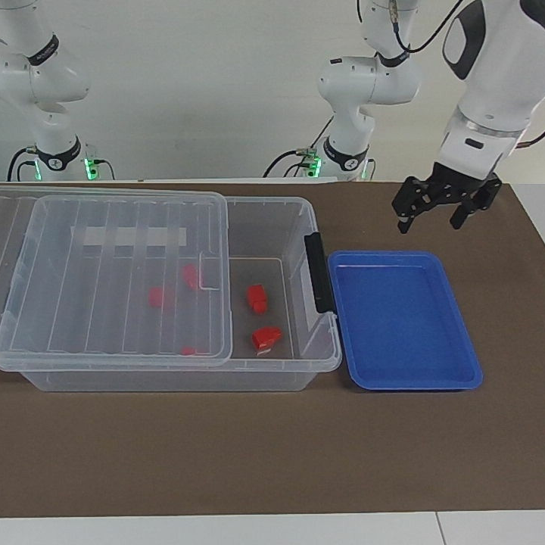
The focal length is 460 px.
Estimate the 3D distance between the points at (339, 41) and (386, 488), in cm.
141.2
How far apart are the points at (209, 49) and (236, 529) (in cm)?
144.9
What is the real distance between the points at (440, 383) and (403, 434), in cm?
12.7
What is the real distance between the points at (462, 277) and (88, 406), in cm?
87.9
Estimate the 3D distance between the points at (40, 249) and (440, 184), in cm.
69.2
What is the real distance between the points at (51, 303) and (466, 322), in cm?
85.7
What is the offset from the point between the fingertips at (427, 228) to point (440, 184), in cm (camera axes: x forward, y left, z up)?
-9.2, 2.6, 5.5
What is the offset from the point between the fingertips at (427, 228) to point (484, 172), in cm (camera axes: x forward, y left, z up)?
-19.8, 2.5, 4.8
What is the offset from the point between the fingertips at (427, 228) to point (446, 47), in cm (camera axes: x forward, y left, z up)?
-13.9, 4.2, 23.0
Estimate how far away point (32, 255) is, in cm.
88.1
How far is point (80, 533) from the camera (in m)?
0.765
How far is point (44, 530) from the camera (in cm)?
76.6
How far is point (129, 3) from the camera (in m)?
1.460
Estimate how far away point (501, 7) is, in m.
0.539
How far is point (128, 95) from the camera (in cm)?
173.1
